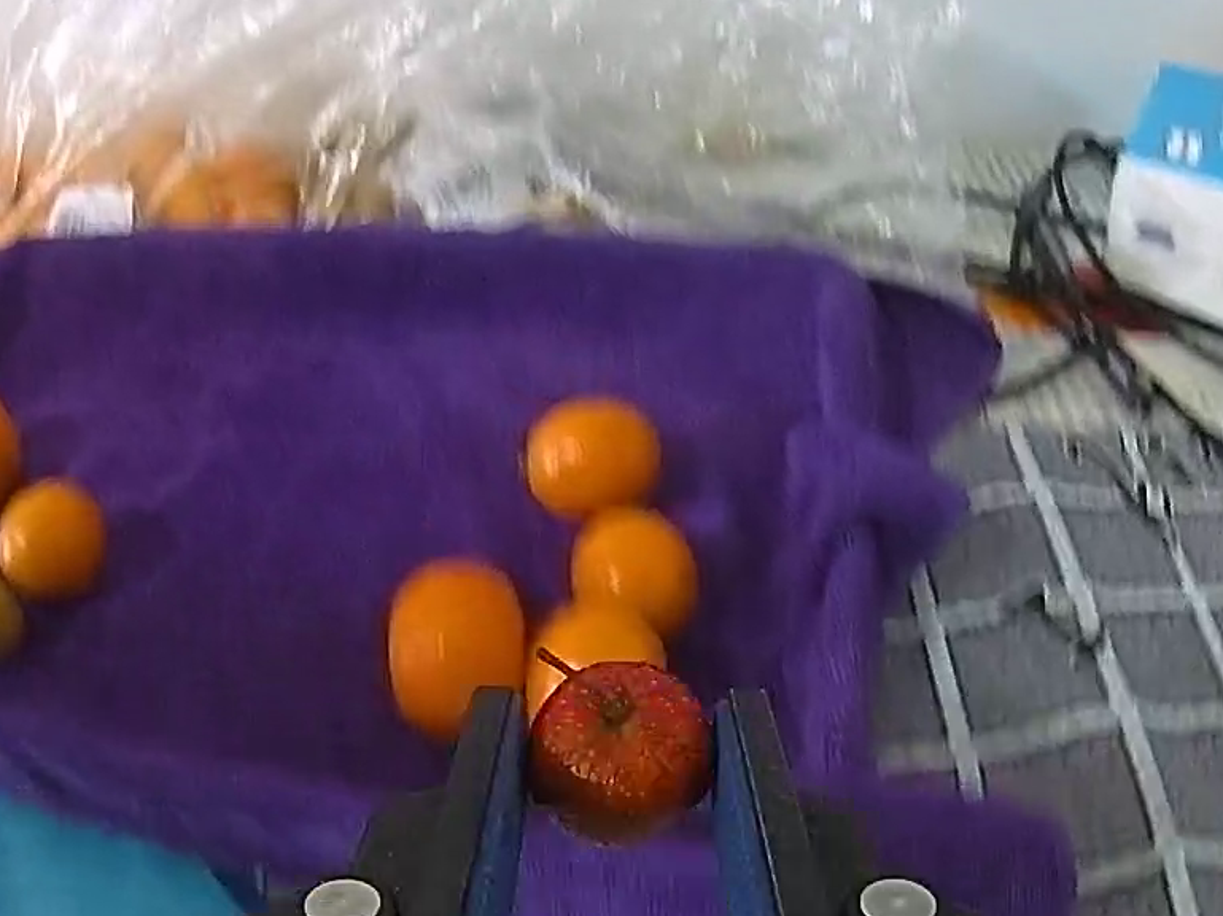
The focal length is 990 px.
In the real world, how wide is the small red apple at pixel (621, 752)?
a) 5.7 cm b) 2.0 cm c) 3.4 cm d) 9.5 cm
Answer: b
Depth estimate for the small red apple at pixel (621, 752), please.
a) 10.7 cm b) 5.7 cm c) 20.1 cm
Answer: a
